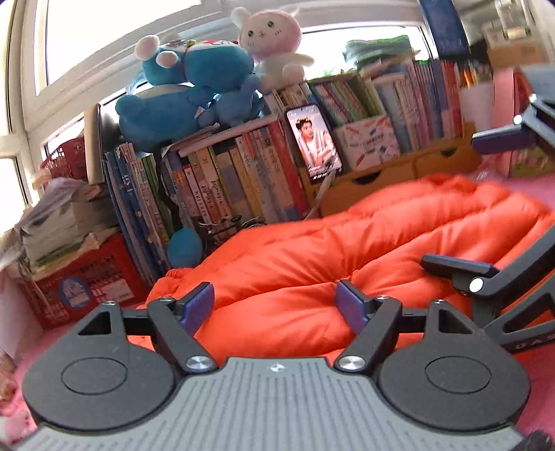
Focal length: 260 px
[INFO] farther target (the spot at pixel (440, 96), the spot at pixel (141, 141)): the spot at pixel (440, 96)
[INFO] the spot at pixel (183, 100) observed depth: 42 cm
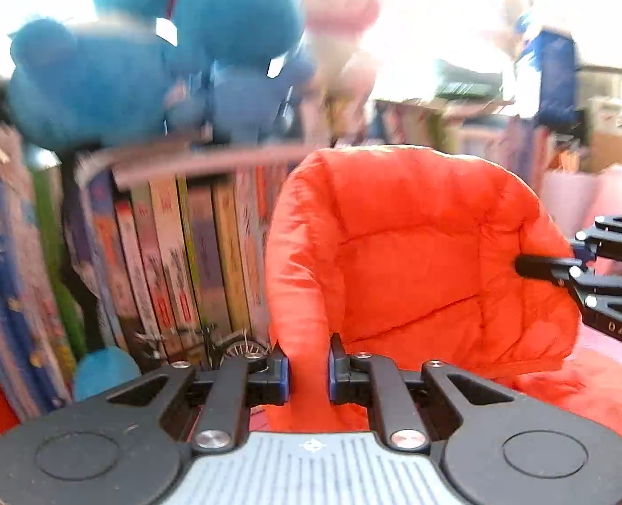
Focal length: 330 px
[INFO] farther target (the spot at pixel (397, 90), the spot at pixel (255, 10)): the spot at pixel (397, 90)
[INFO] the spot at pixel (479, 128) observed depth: 44 cm
